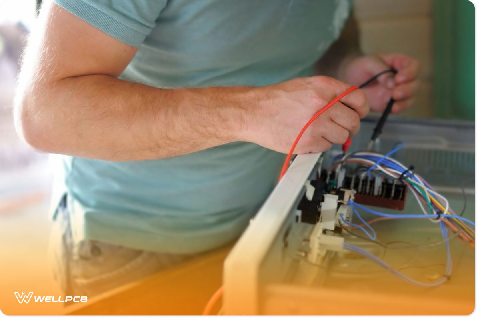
the white connector block at [329, 211] distance to camera: 30 in
